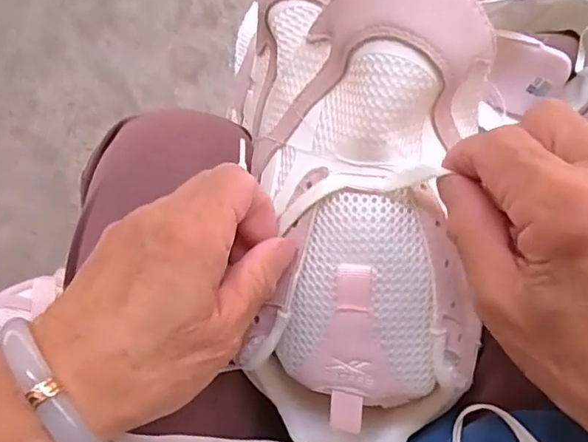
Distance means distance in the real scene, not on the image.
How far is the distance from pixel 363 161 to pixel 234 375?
0.141 metres

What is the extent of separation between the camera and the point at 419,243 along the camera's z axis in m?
0.245

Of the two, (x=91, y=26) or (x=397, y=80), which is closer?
(x=397, y=80)

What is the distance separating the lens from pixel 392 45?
22.8cm

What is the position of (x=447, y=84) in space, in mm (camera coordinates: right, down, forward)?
(66, -59, 238)

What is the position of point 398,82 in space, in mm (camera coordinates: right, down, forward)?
(44, -57, 230)

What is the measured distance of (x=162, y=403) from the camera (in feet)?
0.658

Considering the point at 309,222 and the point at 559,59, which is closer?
the point at 309,222

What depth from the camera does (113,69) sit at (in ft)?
2.791

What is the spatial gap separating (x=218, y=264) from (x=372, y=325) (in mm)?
82

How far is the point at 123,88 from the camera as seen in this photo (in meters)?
0.836

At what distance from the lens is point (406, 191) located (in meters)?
0.247

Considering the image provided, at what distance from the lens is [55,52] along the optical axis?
872 mm

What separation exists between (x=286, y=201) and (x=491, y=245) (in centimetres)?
10.3

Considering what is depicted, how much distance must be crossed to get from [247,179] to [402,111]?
0.239 ft

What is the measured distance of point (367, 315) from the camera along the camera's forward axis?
9.84 inches

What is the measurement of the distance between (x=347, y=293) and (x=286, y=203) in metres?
0.051

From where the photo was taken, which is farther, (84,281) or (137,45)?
(137,45)

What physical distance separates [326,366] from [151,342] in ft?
0.326

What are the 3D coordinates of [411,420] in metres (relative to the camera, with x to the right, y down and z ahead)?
(0.063, 0.107, 0.293)

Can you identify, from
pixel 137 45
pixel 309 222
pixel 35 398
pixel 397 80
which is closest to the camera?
pixel 35 398

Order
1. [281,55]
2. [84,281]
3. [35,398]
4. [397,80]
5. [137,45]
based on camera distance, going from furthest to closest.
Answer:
[137,45] > [281,55] > [397,80] > [84,281] > [35,398]

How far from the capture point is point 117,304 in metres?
0.195
